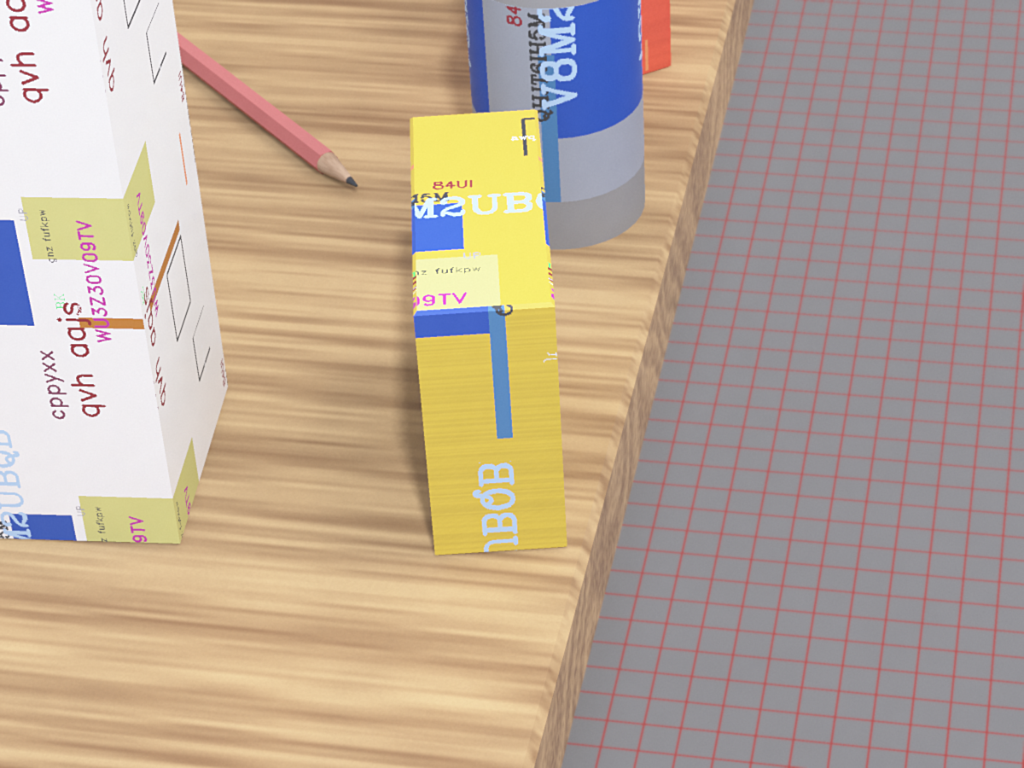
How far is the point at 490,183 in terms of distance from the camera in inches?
24.16

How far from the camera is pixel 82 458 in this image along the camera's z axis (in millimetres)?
612

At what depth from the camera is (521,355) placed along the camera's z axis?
58.4 centimetres

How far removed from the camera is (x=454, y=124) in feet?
2.082

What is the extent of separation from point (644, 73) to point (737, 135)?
48.87 inches

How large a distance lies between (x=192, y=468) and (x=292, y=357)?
5.6 centimetres

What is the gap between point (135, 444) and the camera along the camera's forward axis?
0.608 meters

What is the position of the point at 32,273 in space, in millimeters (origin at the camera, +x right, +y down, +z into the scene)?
(-103, -24, 582)

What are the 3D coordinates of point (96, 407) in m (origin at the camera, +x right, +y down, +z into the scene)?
(-0.092, 0.005, 0.603)

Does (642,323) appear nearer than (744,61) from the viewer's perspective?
Yes

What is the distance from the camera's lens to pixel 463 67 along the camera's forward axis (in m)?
0.789

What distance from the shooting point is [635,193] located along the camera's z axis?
71.6cm

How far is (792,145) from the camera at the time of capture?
1.996m

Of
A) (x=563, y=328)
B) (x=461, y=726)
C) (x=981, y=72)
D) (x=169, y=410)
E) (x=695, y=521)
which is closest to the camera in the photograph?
(x=461, y=726)

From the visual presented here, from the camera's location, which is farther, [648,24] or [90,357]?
[648,24]

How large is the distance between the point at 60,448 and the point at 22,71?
99 millimetres

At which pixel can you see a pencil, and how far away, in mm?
[262,112], 762 mm

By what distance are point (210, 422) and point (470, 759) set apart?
128 mm
